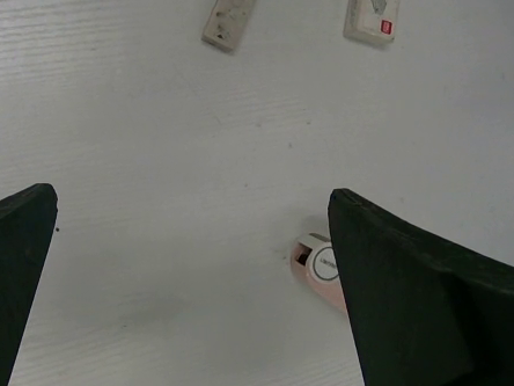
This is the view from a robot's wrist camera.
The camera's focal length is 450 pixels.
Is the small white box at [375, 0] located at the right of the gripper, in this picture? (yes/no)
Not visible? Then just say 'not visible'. Yes.
